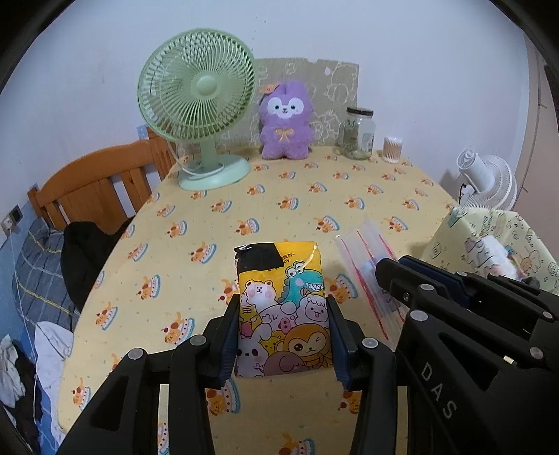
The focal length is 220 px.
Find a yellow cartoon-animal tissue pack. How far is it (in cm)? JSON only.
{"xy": [284, 329], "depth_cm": 9.5}
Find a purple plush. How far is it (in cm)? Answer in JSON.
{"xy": [286, 109], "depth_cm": 45.4}
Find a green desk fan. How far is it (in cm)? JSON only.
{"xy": [196, 82], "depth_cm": 24.3}
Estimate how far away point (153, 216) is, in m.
0.35
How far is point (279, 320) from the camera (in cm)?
9.7
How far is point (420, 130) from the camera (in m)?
0.56
